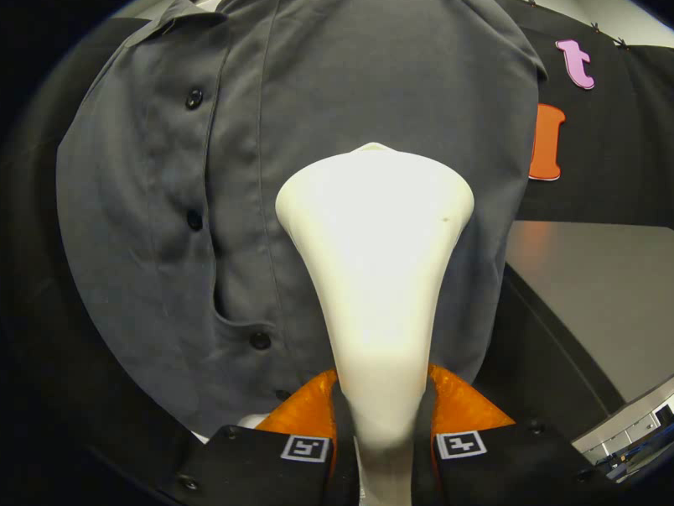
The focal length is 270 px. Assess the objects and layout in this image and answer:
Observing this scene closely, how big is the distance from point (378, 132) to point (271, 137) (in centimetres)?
7.0

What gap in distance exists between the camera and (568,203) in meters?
0.74

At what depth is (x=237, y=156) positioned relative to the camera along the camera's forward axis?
0.545ft

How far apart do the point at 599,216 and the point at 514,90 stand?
3.759 ft

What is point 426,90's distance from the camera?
13.7 centimetres

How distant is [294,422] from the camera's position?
3.26 inches

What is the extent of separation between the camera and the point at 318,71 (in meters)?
0.14

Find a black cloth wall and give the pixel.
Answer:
(661, 133)

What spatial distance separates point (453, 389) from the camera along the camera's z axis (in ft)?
0.32

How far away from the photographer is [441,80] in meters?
0.13

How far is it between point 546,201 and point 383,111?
978 mm

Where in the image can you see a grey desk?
(619, 301)

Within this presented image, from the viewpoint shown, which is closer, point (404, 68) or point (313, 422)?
point (313, 422)

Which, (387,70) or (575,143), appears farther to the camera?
(575,143)

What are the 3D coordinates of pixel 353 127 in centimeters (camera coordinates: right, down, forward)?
(0.7, -8.9, 15.1)

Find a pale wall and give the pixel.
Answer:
(615, 12)

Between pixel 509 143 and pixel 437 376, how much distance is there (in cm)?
16.5

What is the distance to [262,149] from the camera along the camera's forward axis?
6.44 inches

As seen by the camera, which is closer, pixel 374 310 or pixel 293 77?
pixel 374 310

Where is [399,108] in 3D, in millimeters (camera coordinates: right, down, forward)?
(35, -104, 144)
